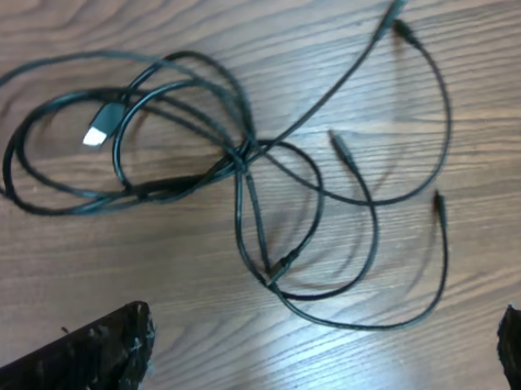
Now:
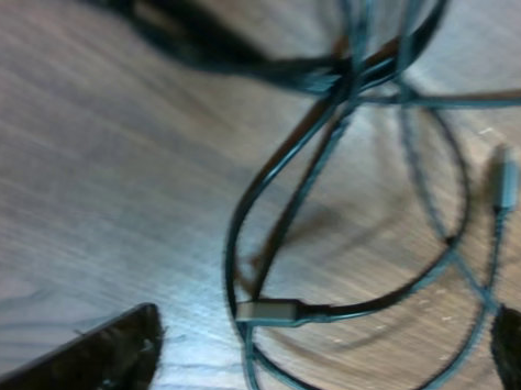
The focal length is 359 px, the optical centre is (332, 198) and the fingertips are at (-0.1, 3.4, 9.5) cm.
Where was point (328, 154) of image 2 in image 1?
[254, 190]
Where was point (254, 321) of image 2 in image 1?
[272, 281]
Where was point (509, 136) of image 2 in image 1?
[331, 123]
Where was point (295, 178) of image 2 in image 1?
[250, 210]
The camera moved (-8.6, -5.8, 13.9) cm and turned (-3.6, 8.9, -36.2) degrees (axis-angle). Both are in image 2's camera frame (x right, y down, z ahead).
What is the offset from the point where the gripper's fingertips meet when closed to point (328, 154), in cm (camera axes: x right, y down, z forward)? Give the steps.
Match in image 1: (254, 190)
Lens distortion: small
Without the rotation = (254, 190) rotated by (3.6, -8.9, 36.2) degrees = (224, 103)
Shift in x = 224 - 328 = -104 px
Pixels from centre = 224 - 332 = -108 px
Depth = (focal length · move right - pixels from centre · move ahead) / shift = (359 · (-8.6) - (-108) · 13.9) / (-104) = (-3087.4 - (-1501.2)) / (-104) = -1586.2 / (-104) = 15.3 cm
Right of the camera = (x - centre x) · depth / focal length = (328 - 332) · 15.3 / 359 = -0.2 cm
Down from the camera = (y - centre y) · depth / focal length = (154 - 198) · 15.3 / 359 = -1.9 cm
From the fingertips = (right, down, depth) - fingertips = (-0.2, -1.9, 15.3) - (-0.1, 3.4, 9.5) = (-0.1, -5.3, 5.8) cm
Between the fingers? no
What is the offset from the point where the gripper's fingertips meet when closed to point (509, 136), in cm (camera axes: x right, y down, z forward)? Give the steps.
Match in image 1: (331, 123)
Lens distortion: small
Without the rotation = (331, 123) rotated by (3.6, -8.9, 36.2) degrees = (331, 97)
Shift in x = 331 - 509 = -178 px
Pixels from centre = 331 - 332 = -1 px
Depth = (focal length · move right - pixels from centre · move ahead) / shift = (359 · (-8.6) - (-1) · 13.9) / (-178) = (-3087.4 - (-13.9)) / (-178) = -3073.5 / (-178) = 17.3 cm
Right of the camera = (x - centre x) · depth / focal length = (509 - 332) · 17.3 / 359 = 8.5 cm
Down from the camera = (y - centre y) · depth / focal length = (136 - 198) · 17.3 / 359 = -3.0 cm
From the fingertips = (right, down, depth) - fingertips = (8.5, -3.0, 17.3) - (-0.1, 3.4, 9.5) = (8.6, -6.4, 7.8) cm
Between the fingers? no
